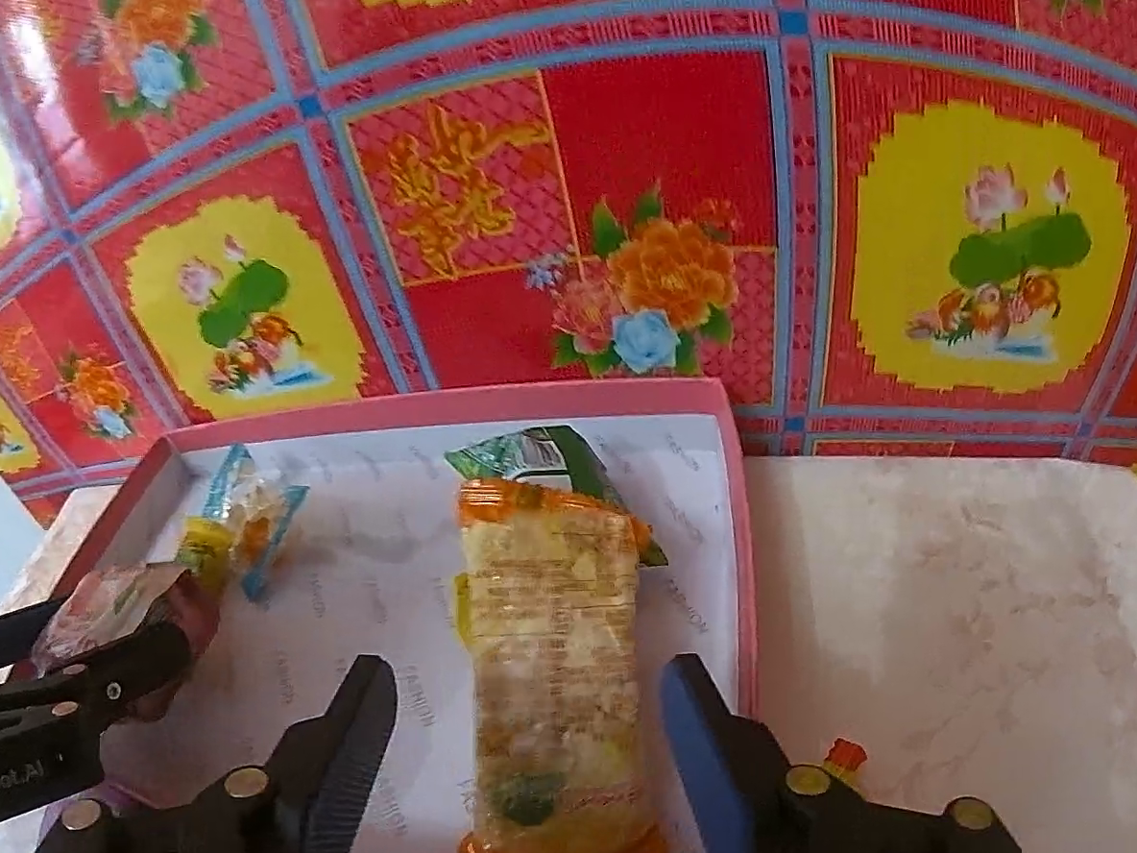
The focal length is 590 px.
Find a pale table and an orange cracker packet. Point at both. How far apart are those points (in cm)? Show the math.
Pale table: pixel (1011, 639), depth: about 13.5 cm
Orange cracker packet: pixel (550, 562), depth: about 14.7 cm
Offset across the image: about 14.6 cm
Depth offset = 14.7 - 13.5 = 1.2 cm
Total distance = sqrt(offset across the image^2 + depth offset^2) = sqrt(14.6^2 + 1.2^2) = 14.6 cm
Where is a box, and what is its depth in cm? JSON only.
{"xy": [742, 591], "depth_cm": 14.3}
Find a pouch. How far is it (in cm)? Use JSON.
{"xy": [99, 610], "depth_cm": 16.5}
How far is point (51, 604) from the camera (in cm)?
17.4
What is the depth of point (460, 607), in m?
0.161
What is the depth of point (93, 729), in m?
0.106
